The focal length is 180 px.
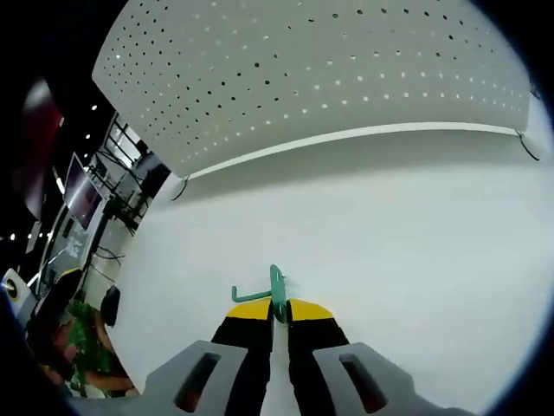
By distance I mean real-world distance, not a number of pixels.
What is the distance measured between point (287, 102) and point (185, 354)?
24.1 cm

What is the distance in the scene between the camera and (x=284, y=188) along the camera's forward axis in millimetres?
206

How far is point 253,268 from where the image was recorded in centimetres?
16.1

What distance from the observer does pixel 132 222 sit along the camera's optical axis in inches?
24.76

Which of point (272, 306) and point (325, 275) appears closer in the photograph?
point (272, 306)

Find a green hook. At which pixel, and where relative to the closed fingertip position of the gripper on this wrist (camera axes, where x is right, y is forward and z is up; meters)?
(275, 293), offset (-0.014, -0.010, 0.001)

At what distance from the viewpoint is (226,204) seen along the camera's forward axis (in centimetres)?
24.0

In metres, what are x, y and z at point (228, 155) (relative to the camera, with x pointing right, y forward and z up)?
(-0.087, 0.288, 0.099)

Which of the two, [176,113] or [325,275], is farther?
[176,113]

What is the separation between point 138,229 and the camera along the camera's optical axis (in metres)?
0.391

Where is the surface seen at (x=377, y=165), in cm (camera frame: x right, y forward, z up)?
(10.0, 16.4, 5.1)

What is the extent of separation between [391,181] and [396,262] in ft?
0.256

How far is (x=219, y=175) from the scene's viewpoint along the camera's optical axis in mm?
302

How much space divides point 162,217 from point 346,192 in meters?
0.361

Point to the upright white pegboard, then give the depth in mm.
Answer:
(329,78), 153 mm

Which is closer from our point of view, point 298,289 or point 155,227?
point 298,289

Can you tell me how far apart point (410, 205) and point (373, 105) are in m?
0.125

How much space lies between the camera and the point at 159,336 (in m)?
0.155

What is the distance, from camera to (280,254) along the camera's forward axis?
6.21 inches
